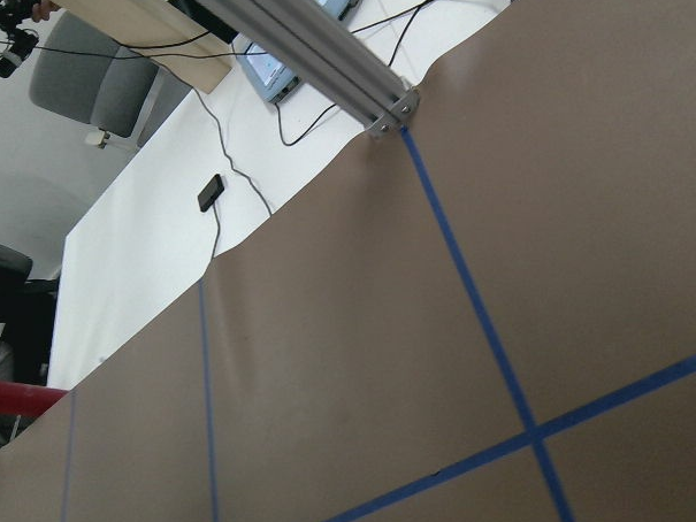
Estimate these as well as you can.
distance between the surface at (315,58) and the surface at (119,316) (centimeters): 90.2
distance between the surface at (528,369) and the surface at (527,186) (centimeters): 16.5
the surface at (73,469)–the surface at (384,204) distance (centimeters): 73.6
nearer to lens (the surface at (315,58) / the surface at (73,469)): surface at (315,58)
the surface at (119,316) observed depth (centimeters): 121.0
